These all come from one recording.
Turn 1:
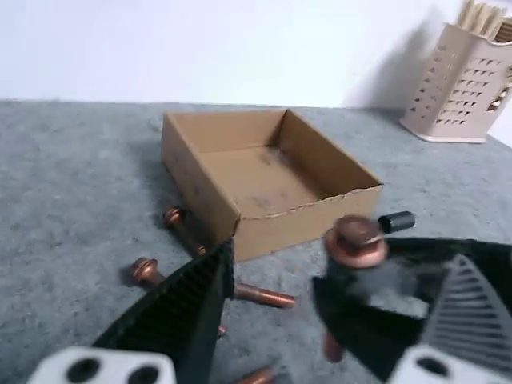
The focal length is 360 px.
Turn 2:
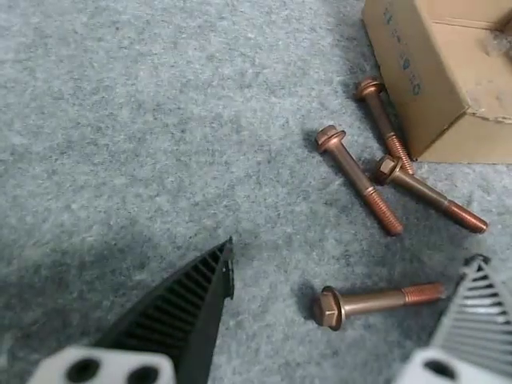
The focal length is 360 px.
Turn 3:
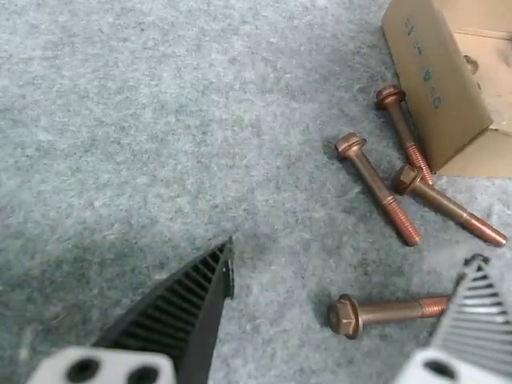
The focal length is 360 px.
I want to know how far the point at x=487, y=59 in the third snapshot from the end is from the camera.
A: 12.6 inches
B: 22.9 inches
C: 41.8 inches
B
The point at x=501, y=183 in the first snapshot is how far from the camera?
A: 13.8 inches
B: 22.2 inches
B
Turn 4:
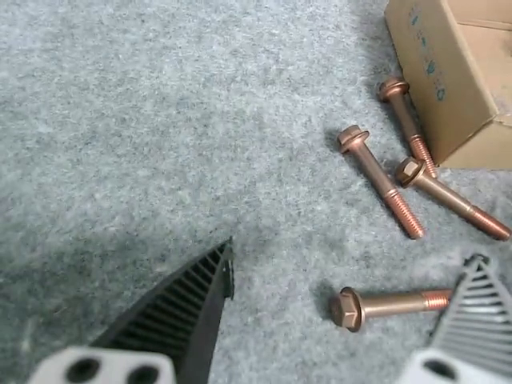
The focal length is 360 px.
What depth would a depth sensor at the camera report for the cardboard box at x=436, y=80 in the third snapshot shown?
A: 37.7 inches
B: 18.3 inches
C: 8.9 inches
C
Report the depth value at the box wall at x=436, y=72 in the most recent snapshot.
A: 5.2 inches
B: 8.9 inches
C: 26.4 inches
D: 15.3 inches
B
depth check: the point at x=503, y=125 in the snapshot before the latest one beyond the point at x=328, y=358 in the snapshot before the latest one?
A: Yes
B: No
A
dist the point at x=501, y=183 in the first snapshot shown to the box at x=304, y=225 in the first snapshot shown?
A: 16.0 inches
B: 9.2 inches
A
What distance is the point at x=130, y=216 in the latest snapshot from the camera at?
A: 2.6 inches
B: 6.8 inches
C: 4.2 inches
B
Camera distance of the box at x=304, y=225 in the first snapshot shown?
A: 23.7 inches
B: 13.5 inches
B
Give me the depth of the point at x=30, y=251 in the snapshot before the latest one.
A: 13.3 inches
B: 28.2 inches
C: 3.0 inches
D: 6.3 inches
D
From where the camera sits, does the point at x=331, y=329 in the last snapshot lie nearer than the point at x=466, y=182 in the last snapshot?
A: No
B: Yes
B
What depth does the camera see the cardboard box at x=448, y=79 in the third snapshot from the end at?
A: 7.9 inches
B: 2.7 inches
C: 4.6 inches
A
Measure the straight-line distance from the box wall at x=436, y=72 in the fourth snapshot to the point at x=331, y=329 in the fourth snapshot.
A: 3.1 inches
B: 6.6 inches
B
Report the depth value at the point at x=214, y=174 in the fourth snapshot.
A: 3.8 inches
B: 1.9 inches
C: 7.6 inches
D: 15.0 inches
C
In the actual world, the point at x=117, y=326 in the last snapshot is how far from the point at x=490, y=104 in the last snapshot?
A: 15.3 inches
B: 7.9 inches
B
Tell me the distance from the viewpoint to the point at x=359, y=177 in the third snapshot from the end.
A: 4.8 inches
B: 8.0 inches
B
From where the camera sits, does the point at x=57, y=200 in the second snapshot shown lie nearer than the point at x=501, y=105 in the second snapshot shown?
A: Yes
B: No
A
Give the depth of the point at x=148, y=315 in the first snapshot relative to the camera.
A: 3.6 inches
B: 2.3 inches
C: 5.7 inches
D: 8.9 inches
A
